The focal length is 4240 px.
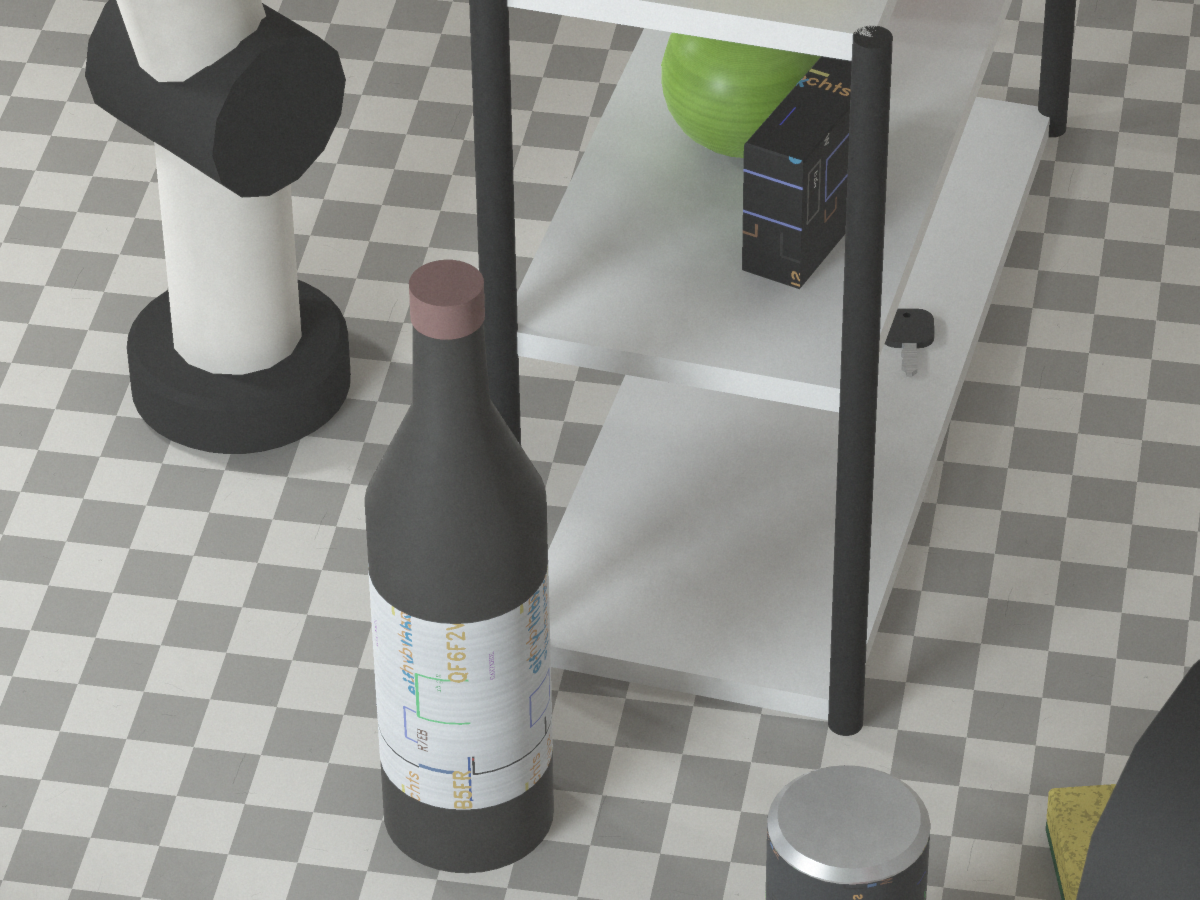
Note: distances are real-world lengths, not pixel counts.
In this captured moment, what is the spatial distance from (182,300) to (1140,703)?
1.635 ft

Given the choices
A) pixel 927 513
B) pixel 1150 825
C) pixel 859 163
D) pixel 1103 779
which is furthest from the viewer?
pixel 927 513

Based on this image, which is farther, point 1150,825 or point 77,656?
point 77,656

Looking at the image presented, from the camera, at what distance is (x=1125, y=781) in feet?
3.066

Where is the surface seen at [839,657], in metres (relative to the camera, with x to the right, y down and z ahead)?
(0.107, 0.093, 1.892)

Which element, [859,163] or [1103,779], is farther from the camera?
[1103,779]

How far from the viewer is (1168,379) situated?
2.110m

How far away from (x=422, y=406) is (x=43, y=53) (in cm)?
68.3

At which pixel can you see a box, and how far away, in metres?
(798, 177), 1.813 metres

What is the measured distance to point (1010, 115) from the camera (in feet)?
7.403

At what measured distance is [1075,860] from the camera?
1827 mm

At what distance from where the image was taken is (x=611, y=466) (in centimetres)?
204.5

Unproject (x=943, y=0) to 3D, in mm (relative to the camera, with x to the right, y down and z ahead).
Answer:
(163, -214, 2018)

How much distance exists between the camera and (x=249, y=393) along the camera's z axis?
2055 mm

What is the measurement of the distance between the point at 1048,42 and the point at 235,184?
49.0 cm

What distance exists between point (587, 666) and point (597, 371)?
0.714ft

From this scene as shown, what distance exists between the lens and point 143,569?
201.2cm

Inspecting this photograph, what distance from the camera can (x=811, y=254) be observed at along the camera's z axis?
1851mm
